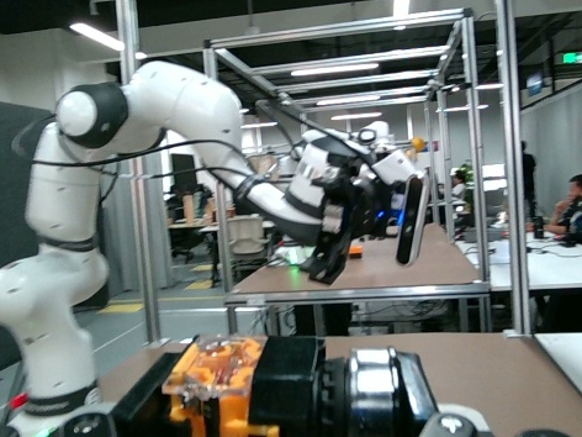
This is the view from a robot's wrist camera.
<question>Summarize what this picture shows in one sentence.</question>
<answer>A white robot arm with a black gripper reaches over a brown tabletop beside a metal frame in a workspace, with orange and black gripper hardware in the foreground and people at desks in the background.</answer>
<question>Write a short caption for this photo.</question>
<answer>White robot arm in a busy lab</answer>
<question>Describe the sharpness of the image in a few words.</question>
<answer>Slightly soft and grainy</answer>
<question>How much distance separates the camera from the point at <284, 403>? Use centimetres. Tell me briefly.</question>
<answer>Maybe 12.7 centimeters.</answer>
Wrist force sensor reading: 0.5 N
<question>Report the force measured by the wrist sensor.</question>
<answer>0.5 N</answer>
